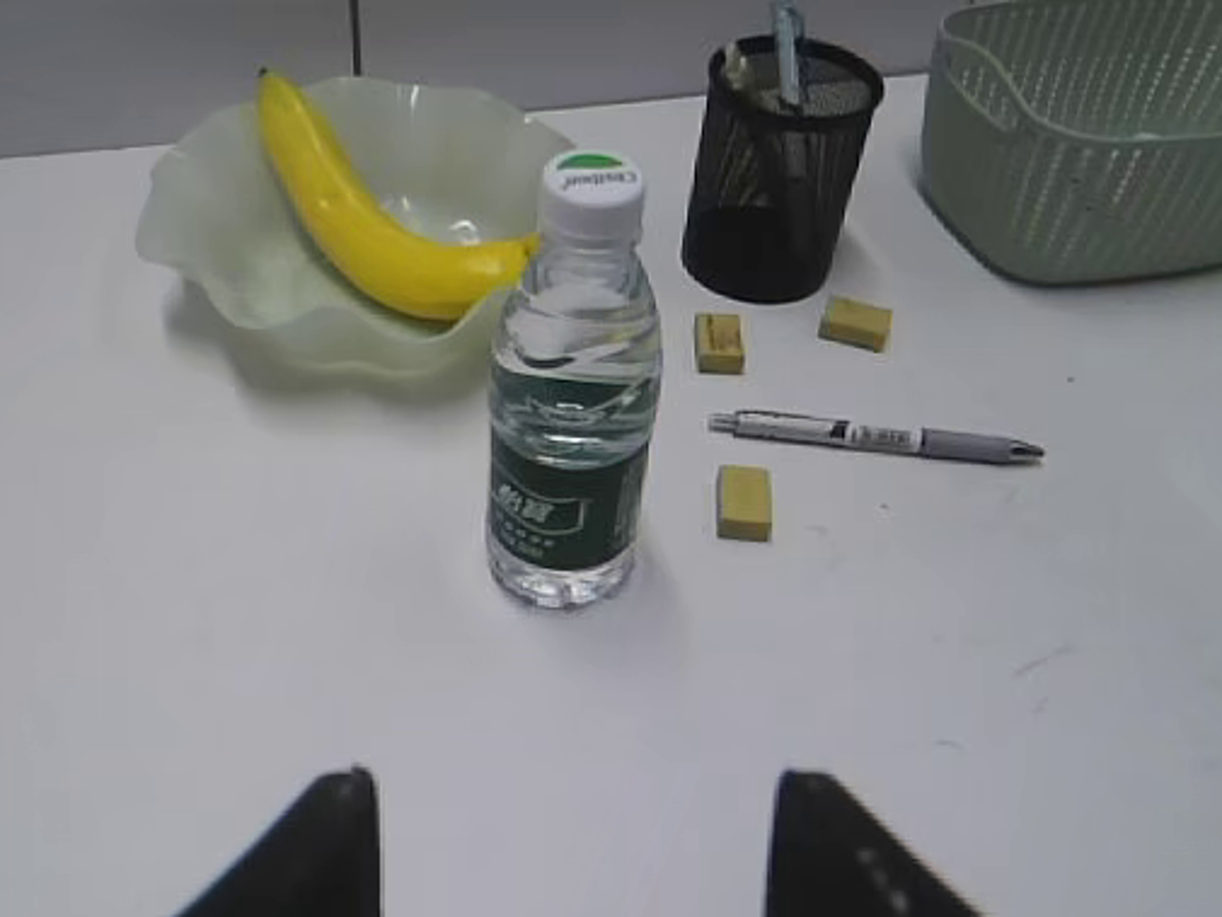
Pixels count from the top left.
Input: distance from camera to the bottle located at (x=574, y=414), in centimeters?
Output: Around 38.5 centimeters.
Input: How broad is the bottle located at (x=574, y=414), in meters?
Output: My estimate is 0.056 meters.
